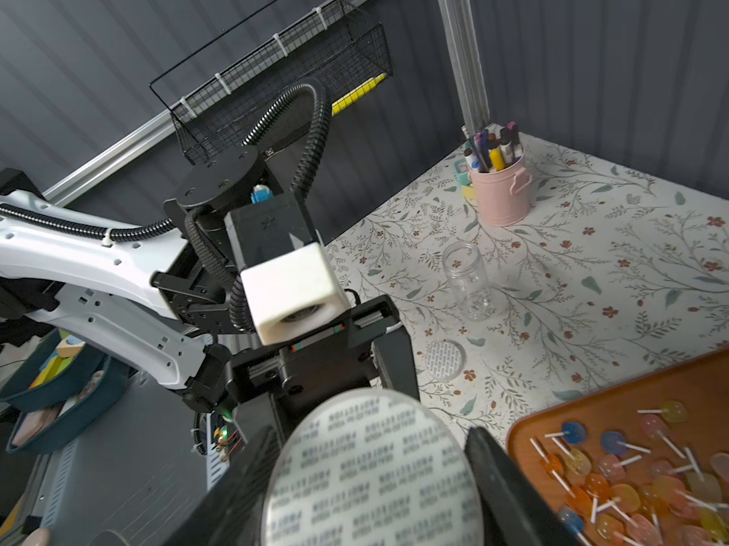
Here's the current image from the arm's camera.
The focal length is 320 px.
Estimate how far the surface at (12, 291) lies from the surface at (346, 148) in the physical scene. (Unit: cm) Around 59.6 cm.
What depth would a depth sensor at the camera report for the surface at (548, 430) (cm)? Around 37.5 cm.
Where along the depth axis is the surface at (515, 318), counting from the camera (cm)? Around 47.7 cm.
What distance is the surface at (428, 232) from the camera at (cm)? Around 67.2 cm.
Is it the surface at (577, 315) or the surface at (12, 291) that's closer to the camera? The surface at (12, 291).
